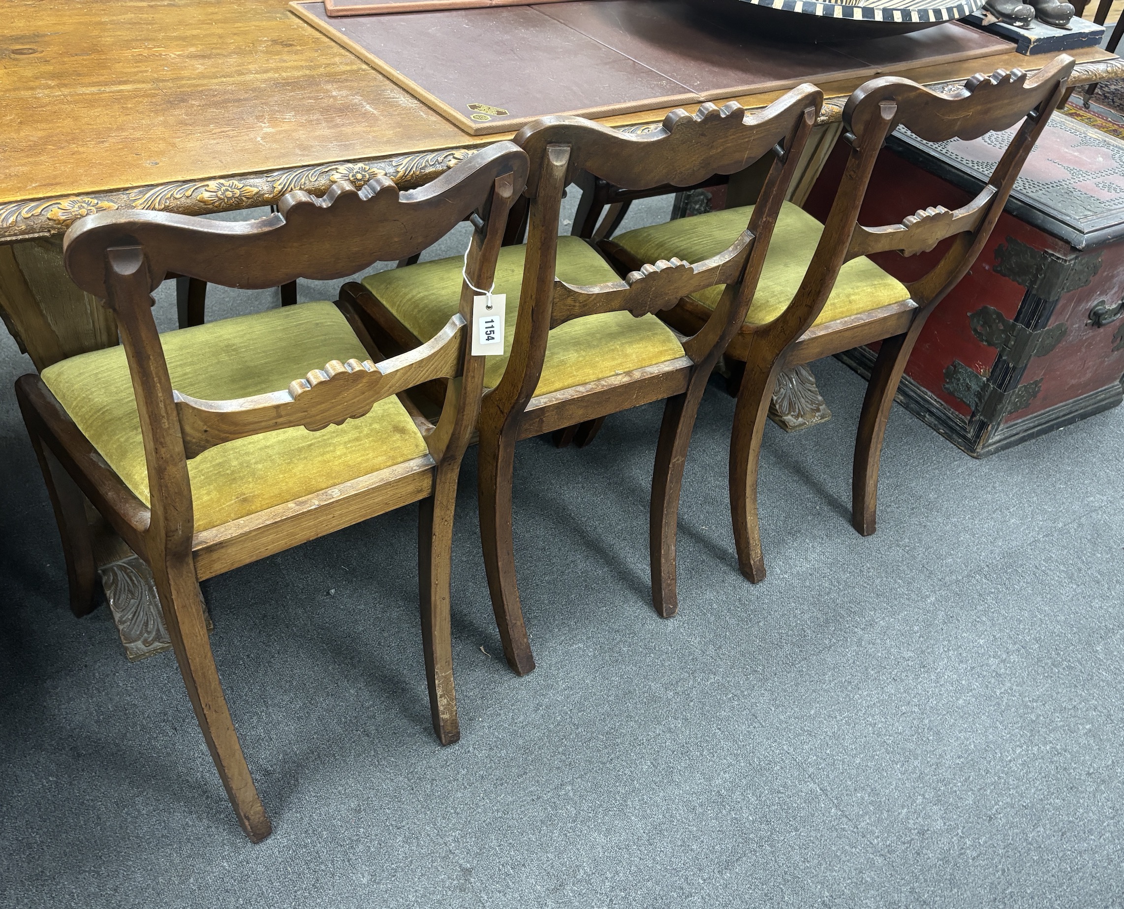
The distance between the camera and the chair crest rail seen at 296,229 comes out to 1.32 metres.
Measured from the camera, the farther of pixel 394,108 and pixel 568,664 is pixel 568,664.
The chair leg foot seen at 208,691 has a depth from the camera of 1.66 metres.
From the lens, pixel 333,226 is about 1.34 metres away.
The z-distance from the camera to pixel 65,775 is 1.81 metres.
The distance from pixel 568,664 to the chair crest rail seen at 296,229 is 0.97 metres.
